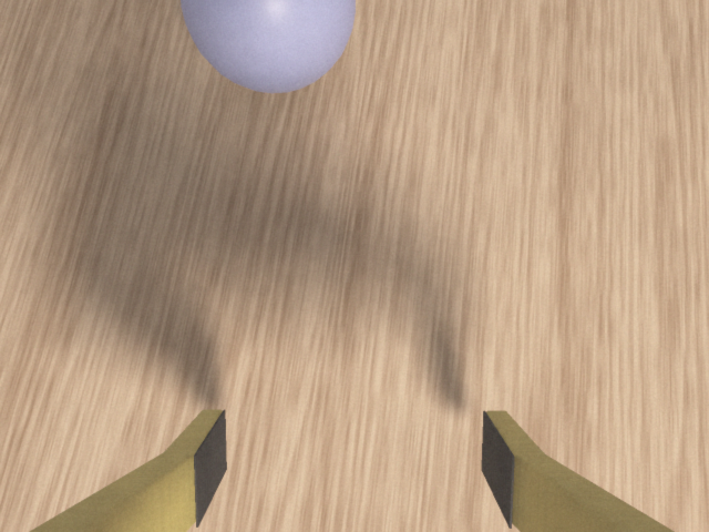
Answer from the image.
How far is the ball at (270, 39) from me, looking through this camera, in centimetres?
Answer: Looks like 17.7cm.
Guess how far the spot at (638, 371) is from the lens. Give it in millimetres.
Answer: Somewhere near 196mm.
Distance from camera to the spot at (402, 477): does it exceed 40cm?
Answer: No.
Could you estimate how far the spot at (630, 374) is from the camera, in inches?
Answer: The depth is 7.7in.
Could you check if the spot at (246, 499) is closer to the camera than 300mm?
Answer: Yes.
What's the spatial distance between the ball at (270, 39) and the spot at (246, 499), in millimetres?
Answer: That's roughly 163mm.
